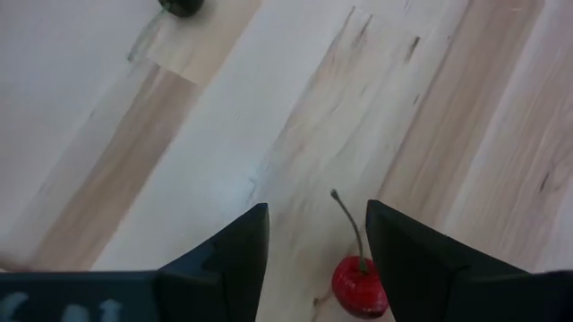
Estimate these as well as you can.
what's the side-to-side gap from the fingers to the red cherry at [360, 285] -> Approximately 18 mm right.
